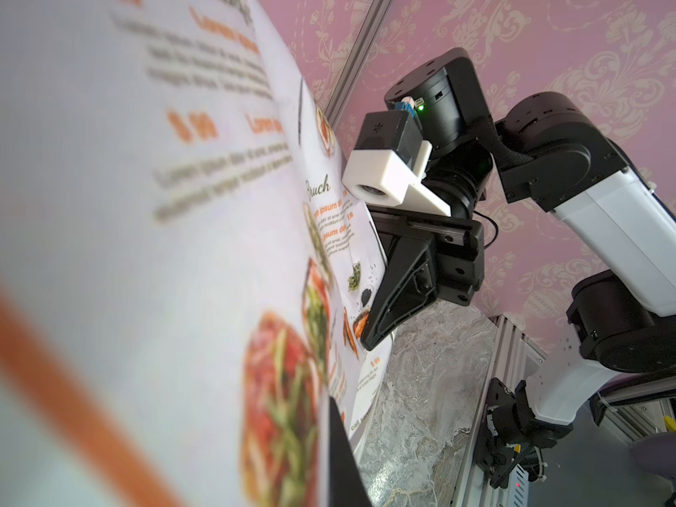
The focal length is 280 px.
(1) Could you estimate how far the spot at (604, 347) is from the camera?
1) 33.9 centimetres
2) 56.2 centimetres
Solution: 1)
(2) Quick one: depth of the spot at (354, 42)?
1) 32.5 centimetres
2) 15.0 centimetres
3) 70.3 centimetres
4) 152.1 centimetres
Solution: 3)
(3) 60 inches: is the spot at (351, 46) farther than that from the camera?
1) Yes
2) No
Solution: 2)
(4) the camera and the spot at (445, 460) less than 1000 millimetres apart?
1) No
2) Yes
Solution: 2)
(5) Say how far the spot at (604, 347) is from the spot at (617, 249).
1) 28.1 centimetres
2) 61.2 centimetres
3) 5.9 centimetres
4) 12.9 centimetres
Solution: 4)
